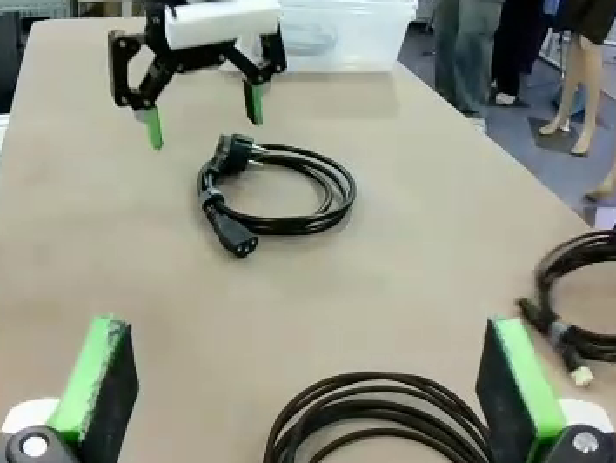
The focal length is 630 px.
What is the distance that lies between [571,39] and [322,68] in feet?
7.837

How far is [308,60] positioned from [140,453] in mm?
666

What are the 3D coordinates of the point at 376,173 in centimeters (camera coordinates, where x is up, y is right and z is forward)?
(6.3, 7.5, 68.2)

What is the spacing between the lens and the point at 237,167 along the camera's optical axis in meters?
0.630

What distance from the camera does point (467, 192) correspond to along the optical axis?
67.2 centimetres

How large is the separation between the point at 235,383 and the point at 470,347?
18.2cm

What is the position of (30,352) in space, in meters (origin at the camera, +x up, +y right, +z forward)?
(-0.088, -0.193, 0.409)

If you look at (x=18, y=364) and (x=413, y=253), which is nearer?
(x=18, y=364)

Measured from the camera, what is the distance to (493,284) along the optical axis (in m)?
0.541

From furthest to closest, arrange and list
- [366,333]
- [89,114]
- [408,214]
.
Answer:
1. [89,114]
2. [408,214]
3. [366,333]

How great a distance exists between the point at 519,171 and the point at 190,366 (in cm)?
48.2

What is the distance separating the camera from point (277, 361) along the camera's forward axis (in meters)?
0.439

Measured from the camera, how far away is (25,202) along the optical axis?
1.816ft

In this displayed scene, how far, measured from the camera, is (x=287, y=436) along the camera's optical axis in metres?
0.374

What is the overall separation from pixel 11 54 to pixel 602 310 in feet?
6.666

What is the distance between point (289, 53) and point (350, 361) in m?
0.555

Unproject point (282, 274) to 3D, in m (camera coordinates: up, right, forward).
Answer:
(-0.035, -0.021, 0.520)

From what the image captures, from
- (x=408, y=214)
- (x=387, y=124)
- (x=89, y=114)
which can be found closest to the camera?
(x=408, y=214)

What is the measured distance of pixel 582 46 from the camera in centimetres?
278.6

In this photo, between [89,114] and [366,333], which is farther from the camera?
[89,114]

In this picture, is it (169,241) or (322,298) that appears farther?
(169,241)

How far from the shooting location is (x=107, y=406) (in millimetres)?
114

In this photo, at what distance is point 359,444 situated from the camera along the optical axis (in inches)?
15.24
